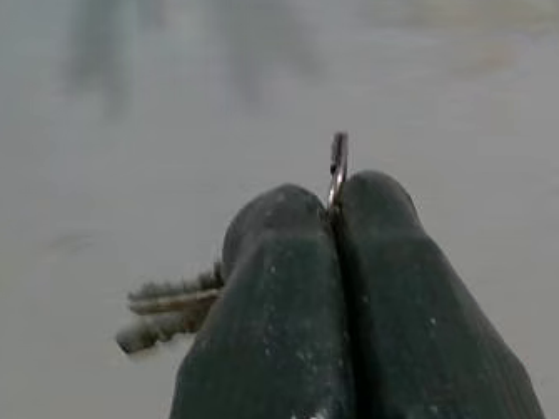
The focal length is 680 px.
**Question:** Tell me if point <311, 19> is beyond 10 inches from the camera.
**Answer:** Yes.

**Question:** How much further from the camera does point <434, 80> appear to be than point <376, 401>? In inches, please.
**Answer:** 12.0 inches behind.

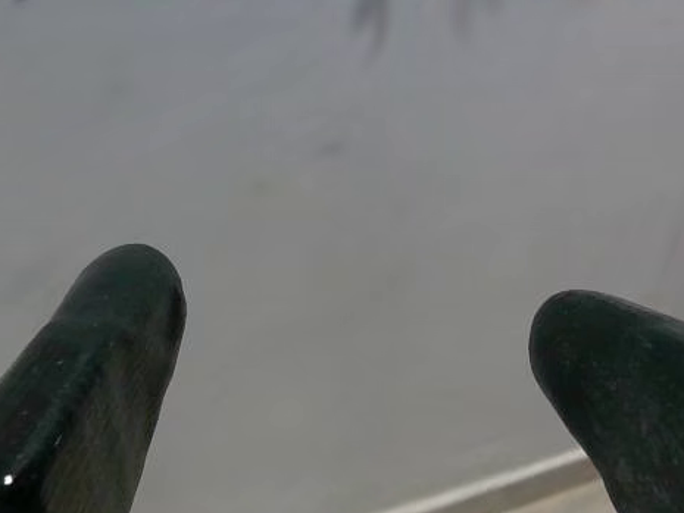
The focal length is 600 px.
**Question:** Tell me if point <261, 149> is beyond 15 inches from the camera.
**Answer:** Yes.

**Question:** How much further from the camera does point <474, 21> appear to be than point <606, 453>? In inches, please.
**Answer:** 17.7 inches behind.

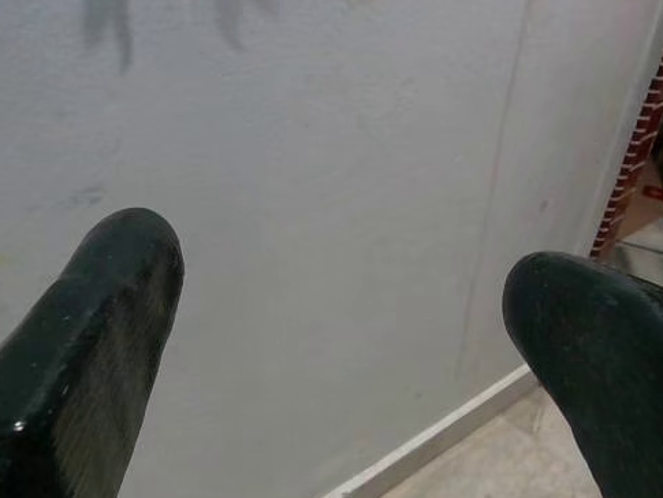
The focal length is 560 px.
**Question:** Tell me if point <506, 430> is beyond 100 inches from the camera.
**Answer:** No.

